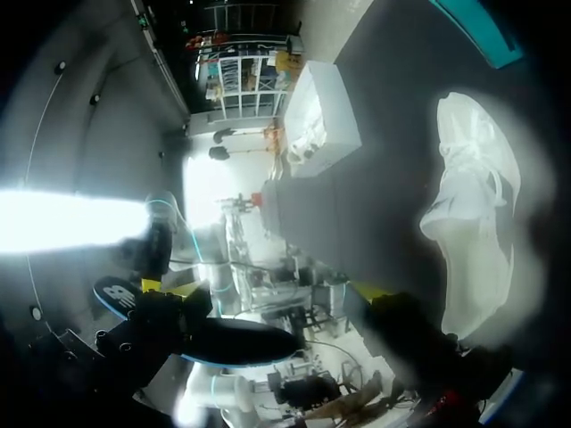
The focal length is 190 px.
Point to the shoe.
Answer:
[473,215]

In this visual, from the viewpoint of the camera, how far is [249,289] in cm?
184.9

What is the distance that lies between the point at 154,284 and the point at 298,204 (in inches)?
38.28

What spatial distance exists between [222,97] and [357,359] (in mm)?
5396

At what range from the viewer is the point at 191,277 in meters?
4.493

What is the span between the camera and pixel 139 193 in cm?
311.3

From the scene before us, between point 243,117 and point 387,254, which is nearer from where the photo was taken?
point 387,254

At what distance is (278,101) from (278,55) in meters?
1.736

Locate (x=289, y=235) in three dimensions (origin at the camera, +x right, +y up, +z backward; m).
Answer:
(0.079, -0.153, -1.462)

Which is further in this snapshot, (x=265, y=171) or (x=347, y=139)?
(x=265, y=171)

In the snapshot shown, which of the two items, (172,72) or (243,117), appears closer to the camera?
(172,72)

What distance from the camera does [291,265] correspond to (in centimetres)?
363.2

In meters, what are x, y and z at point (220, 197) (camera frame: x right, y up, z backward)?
(-1.477, 0.471, -4.607)

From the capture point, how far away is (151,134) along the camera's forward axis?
3268 mm

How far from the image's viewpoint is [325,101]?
40.6 centimetres

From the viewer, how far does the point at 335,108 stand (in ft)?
1.344

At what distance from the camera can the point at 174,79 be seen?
3050 mm

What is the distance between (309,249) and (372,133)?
72.5 centimetres
